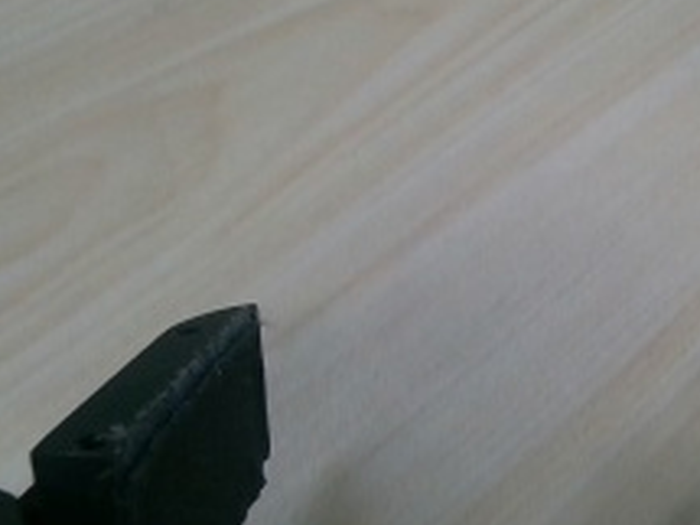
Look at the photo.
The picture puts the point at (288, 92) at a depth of seventeen centimetres.
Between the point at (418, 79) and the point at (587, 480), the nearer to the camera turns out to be the point at (587, 480).
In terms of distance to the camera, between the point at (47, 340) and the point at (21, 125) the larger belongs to the point at (21, 125).
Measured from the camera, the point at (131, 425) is seven centimetres away.
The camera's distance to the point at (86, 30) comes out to nineteen centimetres.
